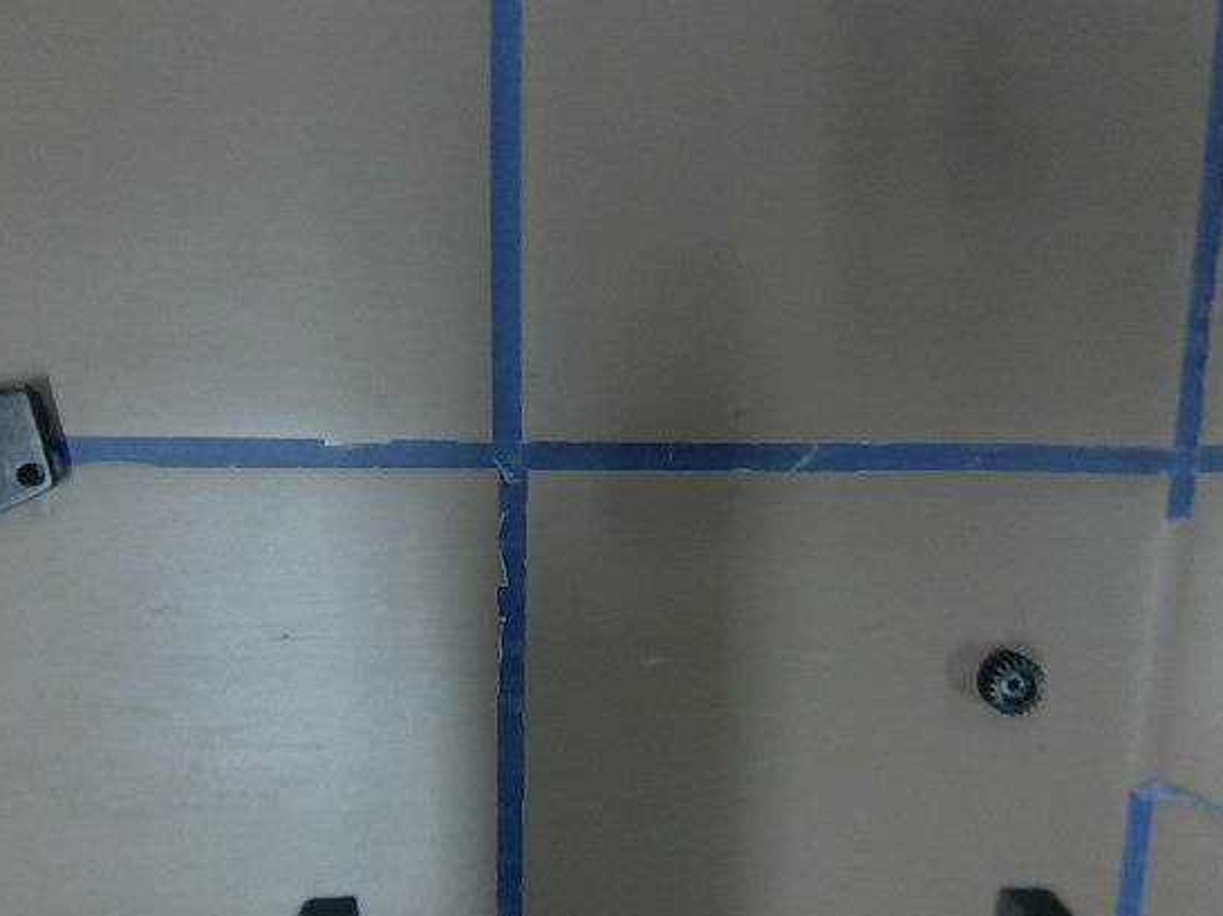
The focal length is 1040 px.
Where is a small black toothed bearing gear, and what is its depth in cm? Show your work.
Location: (1011, 677)
Edges: (987, 659), (1034, 706)
Apparent size = √((1034 − 987)² + (706 − 659)²) = 66 px
Physical size ≈ 2.4 cm
Depth = focal length × physical size / apparent size = 1040 × 2.4 / 66 = 37.8 cm
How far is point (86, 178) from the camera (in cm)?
33.3
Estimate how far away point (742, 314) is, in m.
0.355
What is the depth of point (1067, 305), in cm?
36.2
